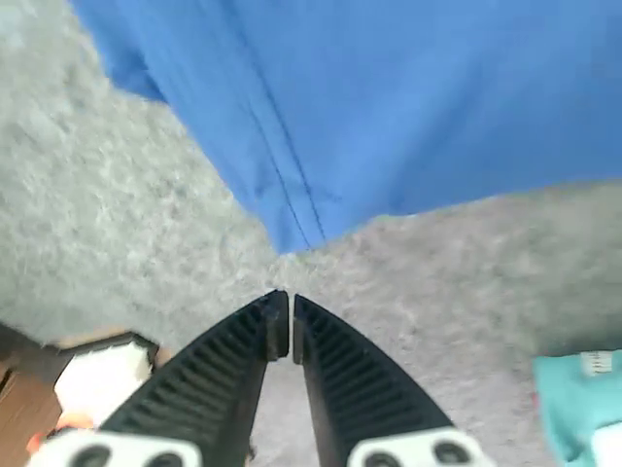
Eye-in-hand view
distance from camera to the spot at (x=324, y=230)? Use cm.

Roughly 17.6 centimeters.

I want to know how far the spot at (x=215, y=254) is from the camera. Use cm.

About 19.7 centimeters from the camera.

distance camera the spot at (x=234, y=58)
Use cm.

14.2 centimeters, roughly.

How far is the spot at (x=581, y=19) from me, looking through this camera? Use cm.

Estimated at 12.3 centimeters.

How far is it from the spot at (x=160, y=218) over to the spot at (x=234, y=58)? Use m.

It's about 0.080 meters.

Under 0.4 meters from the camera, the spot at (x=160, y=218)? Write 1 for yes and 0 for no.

1

